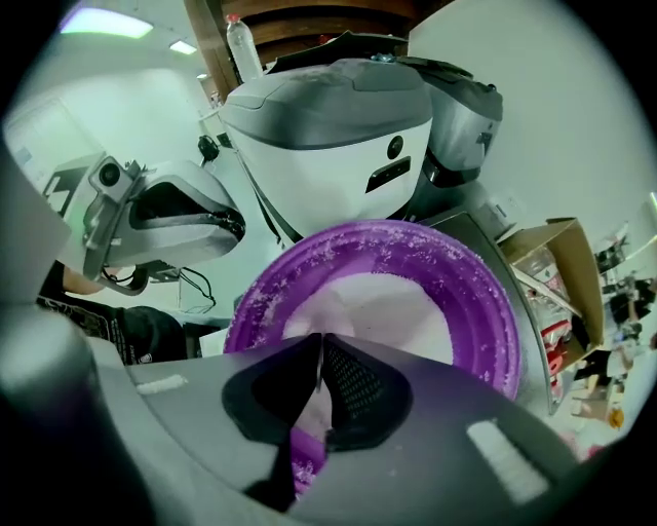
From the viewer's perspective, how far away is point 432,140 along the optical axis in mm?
502

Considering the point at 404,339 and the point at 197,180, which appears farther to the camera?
the point at 404,339

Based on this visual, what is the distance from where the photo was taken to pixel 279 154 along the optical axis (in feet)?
0.754

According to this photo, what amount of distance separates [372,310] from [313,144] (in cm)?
24.8

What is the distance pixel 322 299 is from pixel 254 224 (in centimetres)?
158.8

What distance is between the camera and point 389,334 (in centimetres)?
13.3

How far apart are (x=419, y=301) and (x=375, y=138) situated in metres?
0.272

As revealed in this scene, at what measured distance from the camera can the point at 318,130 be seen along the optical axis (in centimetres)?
19.7

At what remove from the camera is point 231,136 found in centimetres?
28.6

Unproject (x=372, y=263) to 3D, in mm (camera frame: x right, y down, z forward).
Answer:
(39, 5, 128)

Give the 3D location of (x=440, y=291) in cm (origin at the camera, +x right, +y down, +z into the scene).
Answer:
(9.1, 2.6, 10.5)

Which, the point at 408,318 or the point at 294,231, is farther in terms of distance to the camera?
the point at 294,231

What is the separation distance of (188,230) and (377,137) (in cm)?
30.6

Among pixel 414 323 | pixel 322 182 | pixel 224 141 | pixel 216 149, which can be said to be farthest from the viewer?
pixel 216 149

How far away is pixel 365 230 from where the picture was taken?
90 millimetres

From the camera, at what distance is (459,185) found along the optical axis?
0.668 meters

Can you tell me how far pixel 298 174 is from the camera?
26.2 cm

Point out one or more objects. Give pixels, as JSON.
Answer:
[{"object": "purple scoop", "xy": [301, 452]}]
